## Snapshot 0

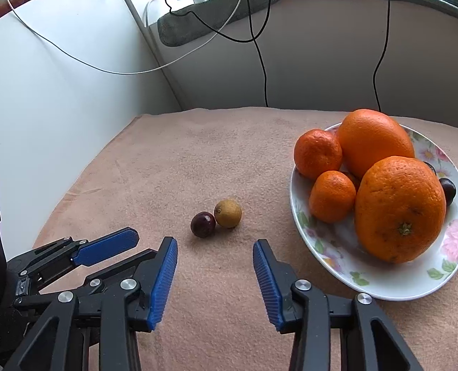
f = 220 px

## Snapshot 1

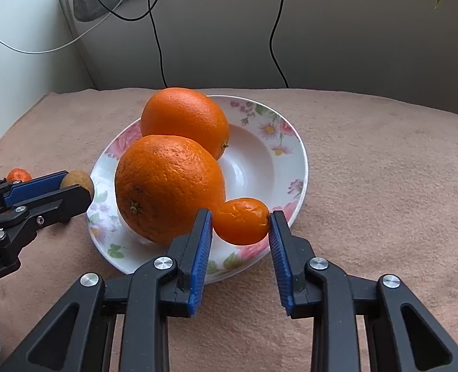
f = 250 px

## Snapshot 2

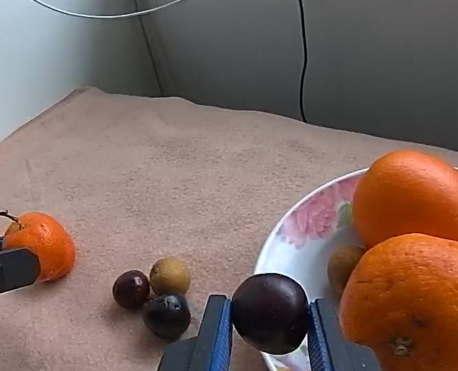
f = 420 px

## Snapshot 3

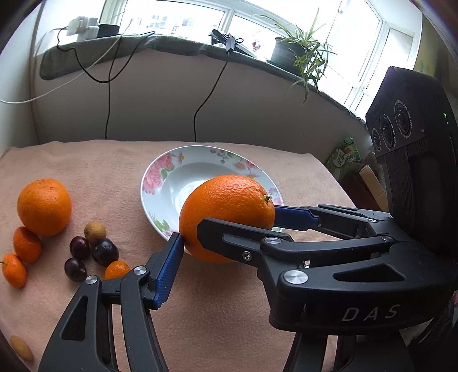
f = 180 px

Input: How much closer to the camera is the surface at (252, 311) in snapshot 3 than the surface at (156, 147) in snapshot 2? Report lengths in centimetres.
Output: 23.7 cm.
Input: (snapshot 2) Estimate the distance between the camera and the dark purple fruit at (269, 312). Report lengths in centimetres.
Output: Approximately 10.9 cm.
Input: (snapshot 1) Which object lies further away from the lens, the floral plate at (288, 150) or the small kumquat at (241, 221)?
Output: The floral plate.
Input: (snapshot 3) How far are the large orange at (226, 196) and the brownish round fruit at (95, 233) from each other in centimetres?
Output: Approximately 13.5 cm.
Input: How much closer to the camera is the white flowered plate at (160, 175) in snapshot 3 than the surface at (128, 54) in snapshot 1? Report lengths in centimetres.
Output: 23.0 cm.
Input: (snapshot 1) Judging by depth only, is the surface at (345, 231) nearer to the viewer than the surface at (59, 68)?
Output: Yes.
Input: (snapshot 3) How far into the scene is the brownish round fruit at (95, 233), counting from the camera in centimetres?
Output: Approximately 13.2 cm.
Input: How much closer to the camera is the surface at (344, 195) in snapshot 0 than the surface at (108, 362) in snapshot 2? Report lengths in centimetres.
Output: 8.9 cm.
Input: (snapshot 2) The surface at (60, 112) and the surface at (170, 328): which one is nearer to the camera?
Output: The surface at (170, 328).
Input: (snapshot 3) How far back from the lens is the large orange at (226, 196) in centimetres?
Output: Approximately 10.7 cm.
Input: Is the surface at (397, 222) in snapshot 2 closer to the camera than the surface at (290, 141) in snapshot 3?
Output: Yes.
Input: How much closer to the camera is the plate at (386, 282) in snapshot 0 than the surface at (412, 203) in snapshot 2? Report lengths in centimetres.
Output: 8.3 cm.
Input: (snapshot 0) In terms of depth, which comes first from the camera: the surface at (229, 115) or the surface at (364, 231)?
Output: The surface at (364, 231).
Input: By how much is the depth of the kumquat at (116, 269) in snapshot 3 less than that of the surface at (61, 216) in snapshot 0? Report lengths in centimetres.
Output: 17.6 cm.
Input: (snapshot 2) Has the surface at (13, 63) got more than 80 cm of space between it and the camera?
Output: No.
